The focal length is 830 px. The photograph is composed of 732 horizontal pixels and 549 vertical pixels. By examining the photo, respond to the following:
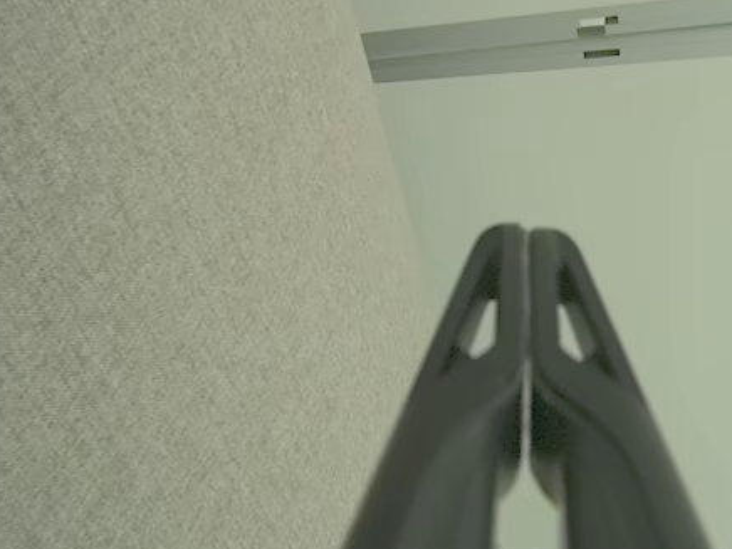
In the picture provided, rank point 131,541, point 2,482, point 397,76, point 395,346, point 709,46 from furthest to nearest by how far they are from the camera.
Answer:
point 397,76 > point 709,46 > point 395,346 > point 131,541 > point 2,482

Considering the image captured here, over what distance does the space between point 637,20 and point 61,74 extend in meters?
0.62

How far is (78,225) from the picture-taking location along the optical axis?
199 millimetres

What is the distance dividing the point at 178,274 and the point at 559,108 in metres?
0.62

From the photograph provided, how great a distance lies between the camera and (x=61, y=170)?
0.635 ft

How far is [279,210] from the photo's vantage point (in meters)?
0.29

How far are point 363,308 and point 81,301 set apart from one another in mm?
179

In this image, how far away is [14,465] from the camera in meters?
0.18

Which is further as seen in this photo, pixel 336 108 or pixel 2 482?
pixel 336 108

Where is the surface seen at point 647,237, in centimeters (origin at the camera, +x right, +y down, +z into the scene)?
(30.6, -4.0, 86.4)

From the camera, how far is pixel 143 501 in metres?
0.22

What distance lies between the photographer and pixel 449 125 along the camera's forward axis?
817 mm

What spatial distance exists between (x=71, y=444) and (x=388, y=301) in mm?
218

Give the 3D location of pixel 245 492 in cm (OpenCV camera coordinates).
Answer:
(-3.6, 6.7, 26.6)

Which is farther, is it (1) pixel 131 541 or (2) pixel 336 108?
(2) pixel 336 108

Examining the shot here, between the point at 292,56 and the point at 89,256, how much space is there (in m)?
0.14

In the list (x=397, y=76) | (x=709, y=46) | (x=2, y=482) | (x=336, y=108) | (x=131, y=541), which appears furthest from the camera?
(x=397, y=76)

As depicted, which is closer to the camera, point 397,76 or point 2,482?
point 2,482

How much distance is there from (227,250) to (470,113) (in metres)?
0.58

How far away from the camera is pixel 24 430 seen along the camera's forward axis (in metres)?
0.19

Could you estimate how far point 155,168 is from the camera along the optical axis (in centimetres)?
22.4

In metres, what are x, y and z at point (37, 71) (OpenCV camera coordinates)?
(-0.071, -0.045, 0.187)

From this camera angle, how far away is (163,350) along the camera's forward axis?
229 millimetres
